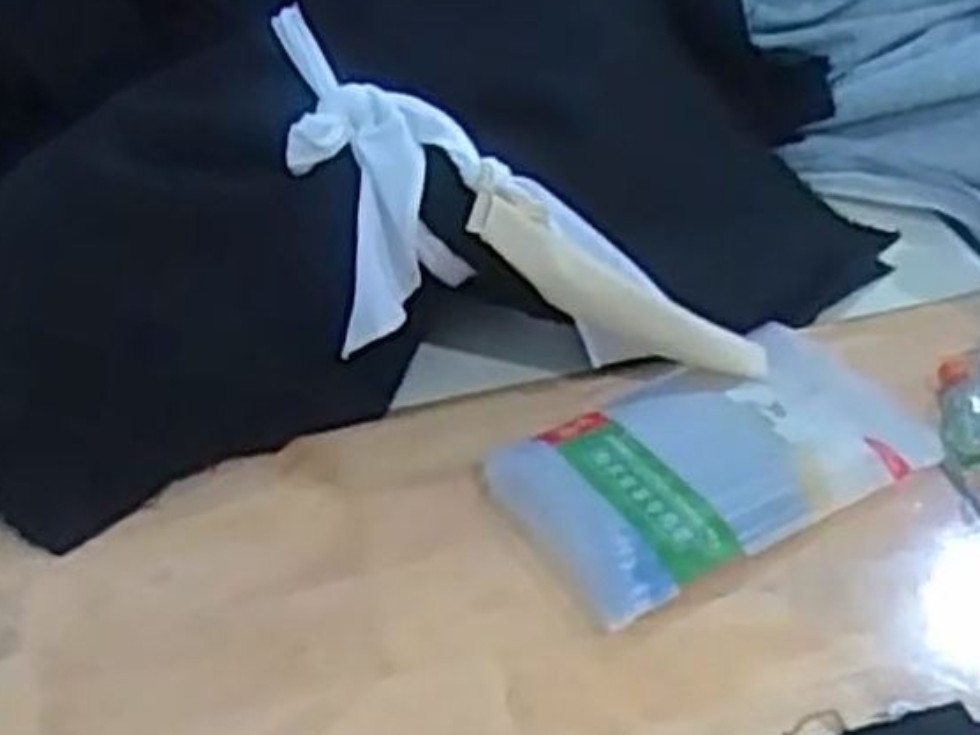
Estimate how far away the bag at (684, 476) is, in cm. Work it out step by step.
Edge pixels: (541, 549), (866, 381)
Real span ≈ 16.0 cm
Apparent span = √((866 - 541)² + (549 - 381)²) = 366 px
Focal length ≈ 1370 px
Distance = focal length · real span / apparent span = 1370 · 16.0 / 366 = 59.9 cm
